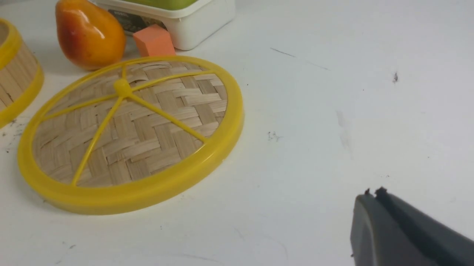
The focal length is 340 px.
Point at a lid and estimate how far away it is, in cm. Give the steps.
Pixel: (129, 133)
Endpoints: (20, 172), (242, 98)
Size in pixels = √((242 - 20)² + (172 - 98)²) = 234 px
Physical size ≈ 21.4 cm
Depth = focal length · physical size / size in pixels = 340 · 21.4 / 234 = 31.1 cm
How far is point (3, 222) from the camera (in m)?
0.29
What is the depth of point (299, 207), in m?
0.26
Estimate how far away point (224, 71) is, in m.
0.38
